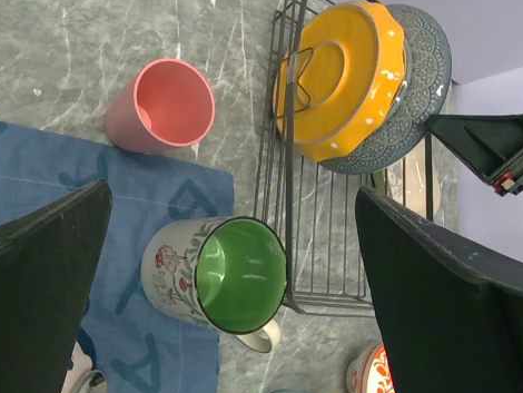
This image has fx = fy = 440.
**For a person standing where the camera is and facing the same way, which hand, left or right, is nearer to the pink cup?**
left

**Sliding the camera sideways to get the pink cup out of the shot quickest, which way should it move, left or right?**
right

